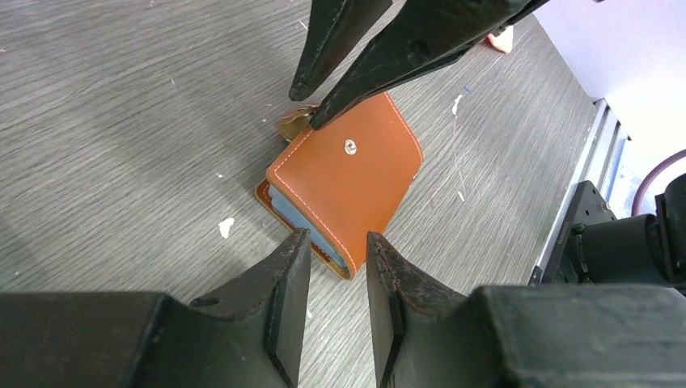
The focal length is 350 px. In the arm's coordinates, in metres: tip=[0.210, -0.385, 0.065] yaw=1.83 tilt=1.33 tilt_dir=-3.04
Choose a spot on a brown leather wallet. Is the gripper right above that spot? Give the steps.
Brown leather wallet: pixel (344, 170)
Where the gripper would land: (290, 261)
Offset right in the picture ≈ 0.016 m
Offset up in the picture ≈ 0.046 m
Picture right, in the arm's axes = (cos(yaw), sin(yaw)) = (cos(1.83), sin(1.83)) = (-0.256, 0.967)
Picture up, in the arm's axes = (-sin(yaw), cos(yaw)) = (-0.967, -0.256)
Move = offset right × picture right + offset up × picture up = 0.016 × (-0.256, 0.967) + 0.046 × (-0.967, -0.256) = (-0.049, 0.004) m
Target = tip + move = (0.210, -0.385) + (-0.049, 0.004) = (0.161, -0.381) m
Distance to move = √((-0.049)² + 0.004²) = 0.049 m
Lined up (within 0.02 m)? 0.049 ≥ 0.02, so no
